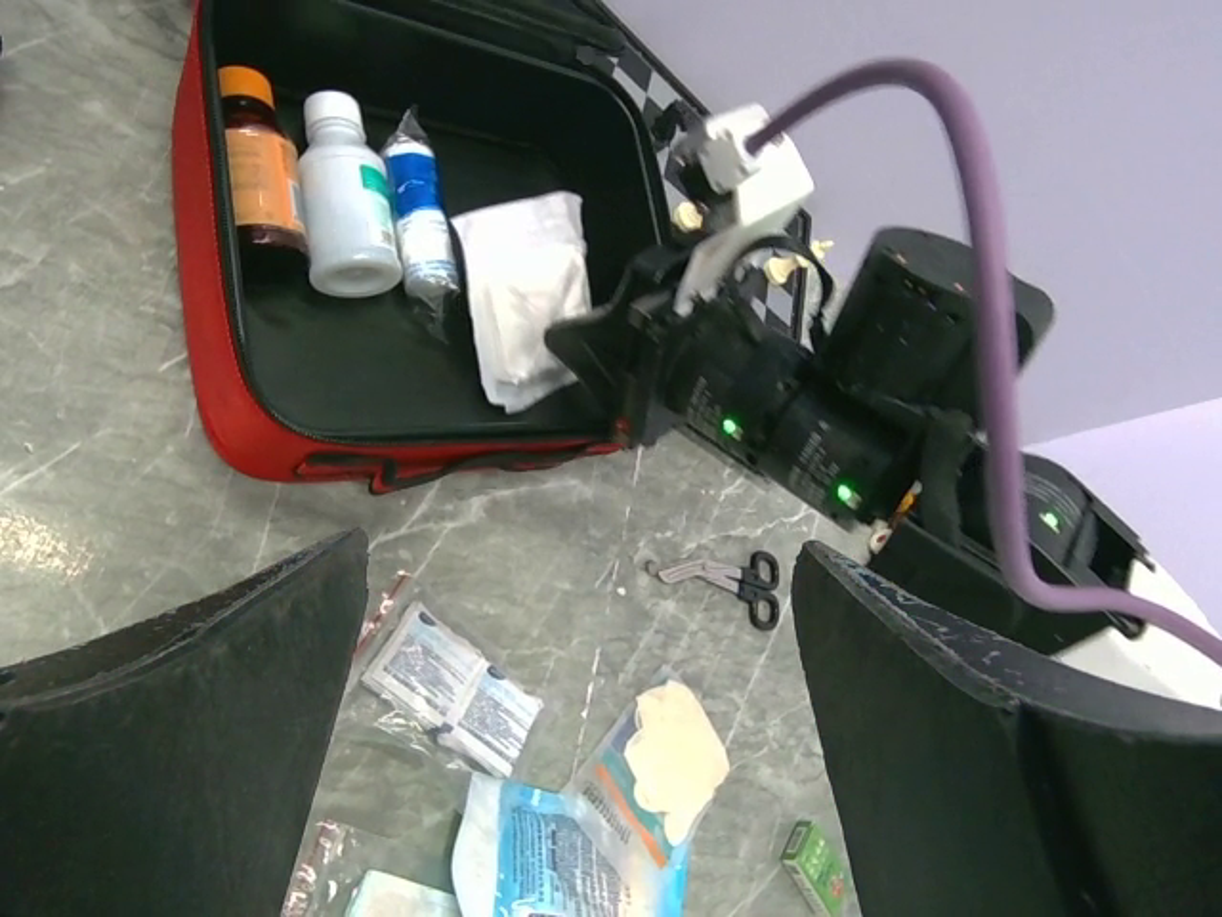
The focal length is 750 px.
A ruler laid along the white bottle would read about one hundred six millimetres.
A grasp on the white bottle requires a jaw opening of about forty-three millimetres.
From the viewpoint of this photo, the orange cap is three hundred fifty-six millimetres away.
